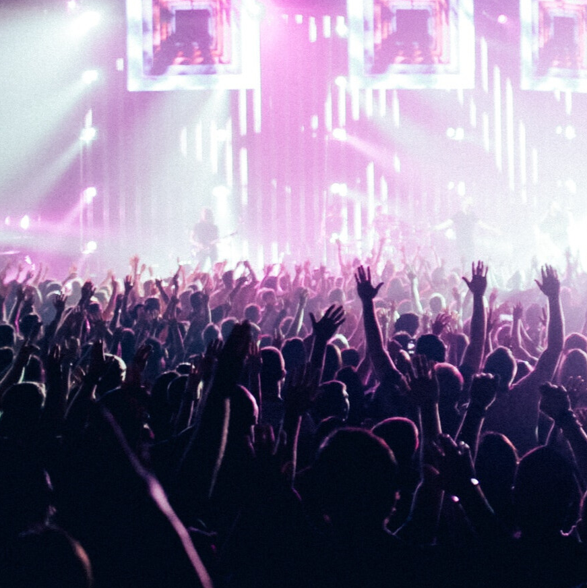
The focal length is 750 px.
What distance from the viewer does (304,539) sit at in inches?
66.4

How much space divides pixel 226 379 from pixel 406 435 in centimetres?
56

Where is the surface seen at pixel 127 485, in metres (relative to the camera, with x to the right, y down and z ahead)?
(-0.30, 0.35, 1.40)

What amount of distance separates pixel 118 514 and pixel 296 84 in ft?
43.0

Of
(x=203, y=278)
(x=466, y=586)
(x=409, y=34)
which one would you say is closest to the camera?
(x=466, y=586)

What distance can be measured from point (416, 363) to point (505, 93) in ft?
44.4

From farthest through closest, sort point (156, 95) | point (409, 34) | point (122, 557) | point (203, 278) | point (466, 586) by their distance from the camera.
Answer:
point (156, 95), point (409, 34), point (203, 278), point (466, 586), point (122, 557)

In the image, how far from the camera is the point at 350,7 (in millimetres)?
10565

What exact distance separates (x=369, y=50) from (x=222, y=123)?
396cm

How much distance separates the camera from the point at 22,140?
1294 cm

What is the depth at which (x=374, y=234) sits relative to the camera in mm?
13947

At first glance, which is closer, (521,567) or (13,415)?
(521,567)

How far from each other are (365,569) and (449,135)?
44.1 ft

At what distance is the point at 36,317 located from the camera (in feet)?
14.2

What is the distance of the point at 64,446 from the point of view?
2162 millimetres

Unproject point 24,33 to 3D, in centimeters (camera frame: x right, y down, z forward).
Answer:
(-448, -434, 1221)

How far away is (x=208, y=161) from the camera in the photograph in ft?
46.1

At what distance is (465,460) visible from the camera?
1.94 meters

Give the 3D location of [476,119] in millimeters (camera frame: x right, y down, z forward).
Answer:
(3554, -3407, 14436)

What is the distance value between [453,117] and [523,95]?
5.00ft

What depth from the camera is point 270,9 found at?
13010 millimetres

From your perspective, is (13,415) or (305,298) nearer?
(13,415)

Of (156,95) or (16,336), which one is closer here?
(16,336)
